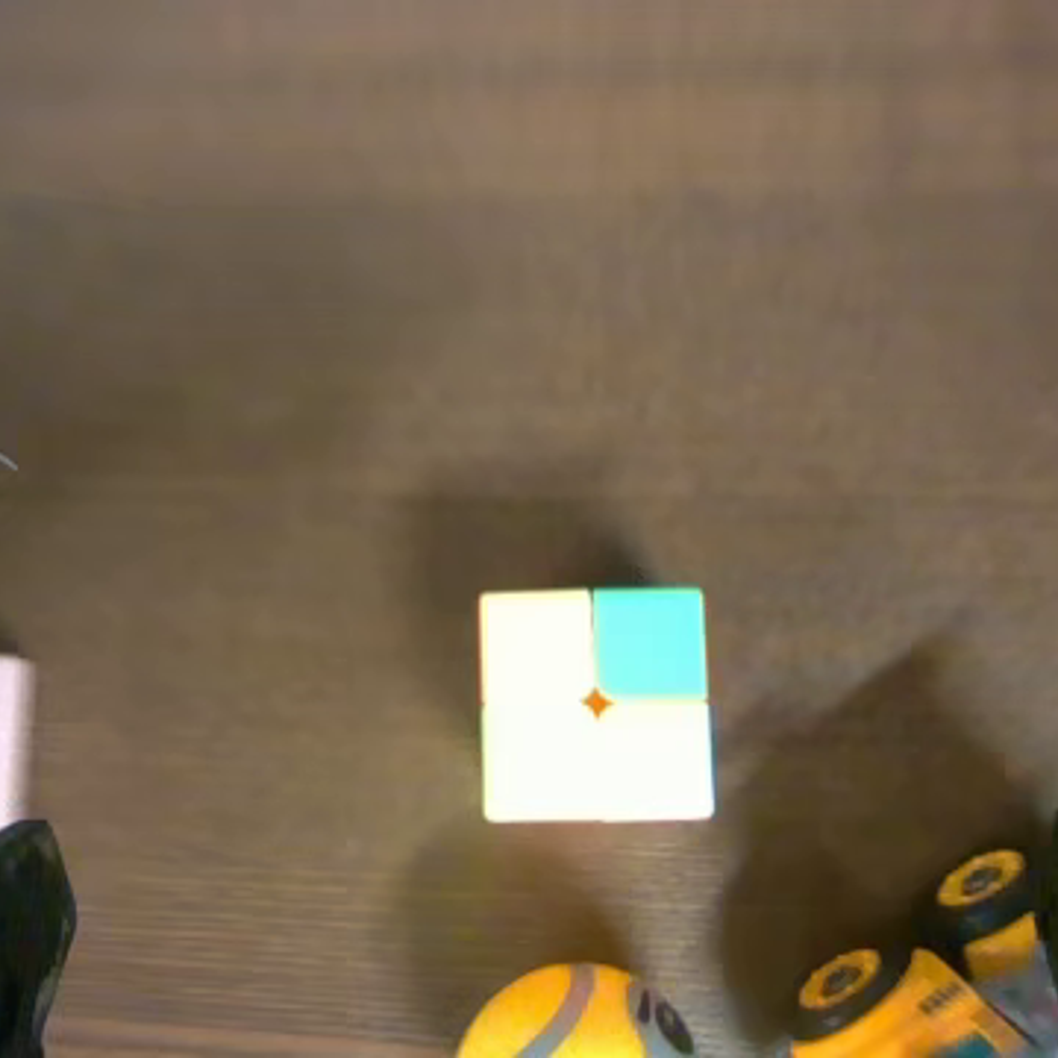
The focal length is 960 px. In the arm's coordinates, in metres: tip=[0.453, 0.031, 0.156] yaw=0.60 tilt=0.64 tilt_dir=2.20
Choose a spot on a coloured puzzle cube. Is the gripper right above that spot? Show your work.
Coloured puzzle cube: at (598, 703)
Where the gripper would land: (535, 798)
Gap right in the image ≈ 0.014 m
Gap up in the image ≈ 0.020 m
Image right, in the arm's axes = (cos(yaw), sin(yaw)) = (cos(0.60), sin(0.60)) = (0.825, 0.565)
Image up, in the arm's axes = (-sin(yaw), cos(yaw)) = (-0.565, 0.825)
Move = gap right × image right + gap up × image up = 0.014 × (0.825, 0.565) + 0.020 × (-0.565, 0.825) = (0.000, 0.024) m
Target = tip + move = (0.453, 0.031) + (0.000, 0.024) = (0.453, 0.055) m
Length of the move = √(0.000² + 0.024²) = 0.024 m
Lined up (within 0.02 m)? 0.024 ≥ 0.02, so no
